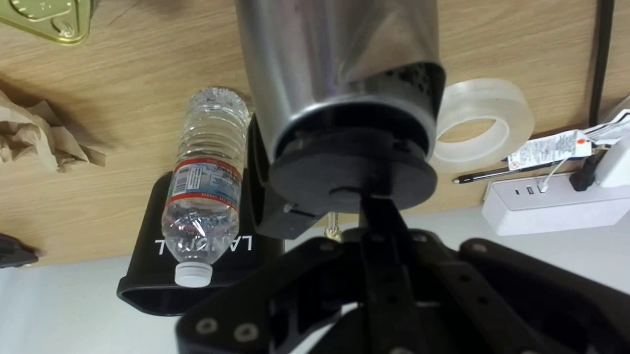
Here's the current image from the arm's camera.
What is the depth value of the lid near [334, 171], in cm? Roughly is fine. 16 cm
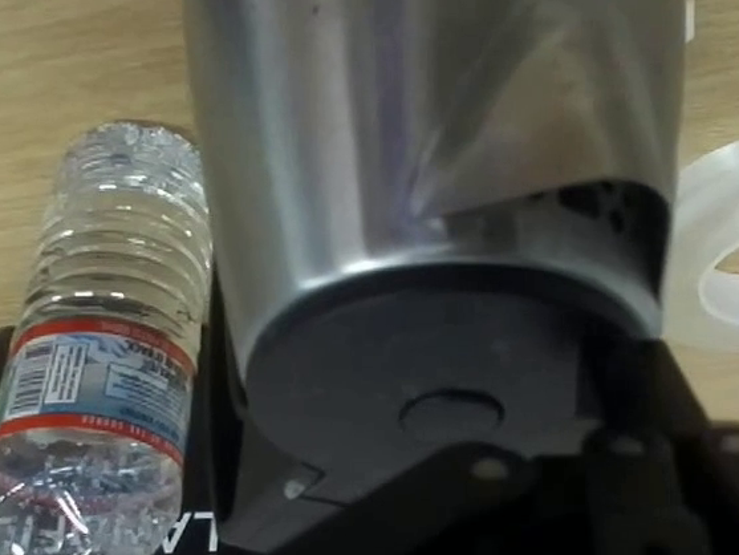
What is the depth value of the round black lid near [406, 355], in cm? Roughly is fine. 18 cm
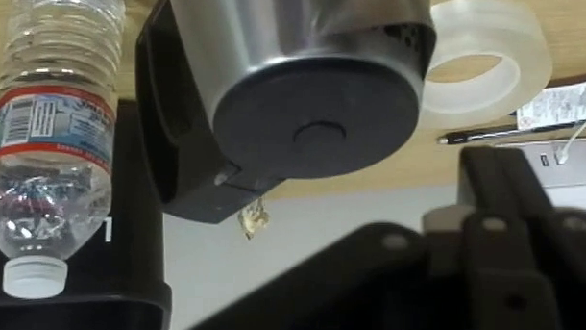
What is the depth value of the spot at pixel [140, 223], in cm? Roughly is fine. 52 cm
